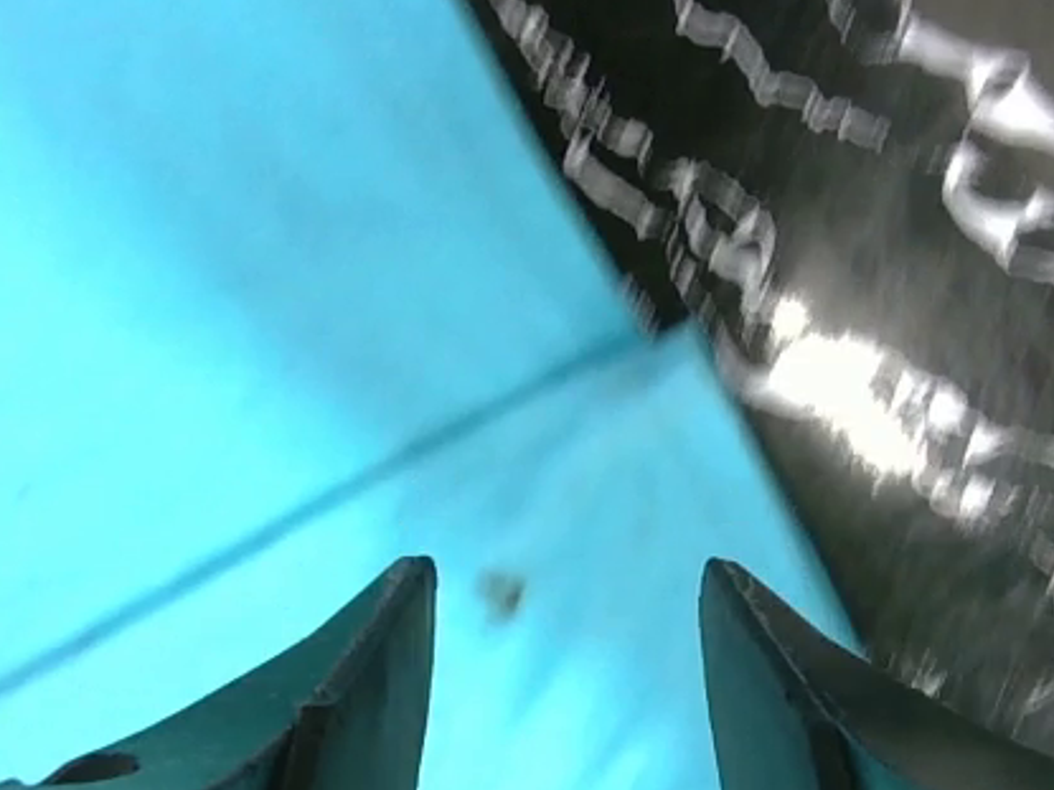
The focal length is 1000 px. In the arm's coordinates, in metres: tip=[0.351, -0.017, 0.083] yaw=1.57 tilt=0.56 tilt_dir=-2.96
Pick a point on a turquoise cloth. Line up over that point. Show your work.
Turquoise cloth: pixel (186, 298)
Going straight down, the gripper lands at: (608, 443)
Gap right in the image ≈ -0.090 m
Gap up in the image ≈ 0.032 m
Image right, in the arm's axes = (cos(yaw), sin(yaw)) = (cos(1.57), sin(1.57)) = (0.001, 1.000)
Image up, in the arm's axes = (-sin(yaw), cos(yaw)) = (-1.000, 0.001)
Move = gap right × image right + gap up × image up = -0.090 × (0.001, 1.000) + 0.032 × (-1.000, 0.001) = (-0.032, -0.090) m
Goal = tip + move = (0.351, -0.017) + (-0.032, -0.090) = (0.319, -0.107) m
Length of the move = √((-0.032)² + (-0.090)²) = 0.096 m
Lined up before the move (within 0.02 m)? 0.096 ≥ 0.02, so no
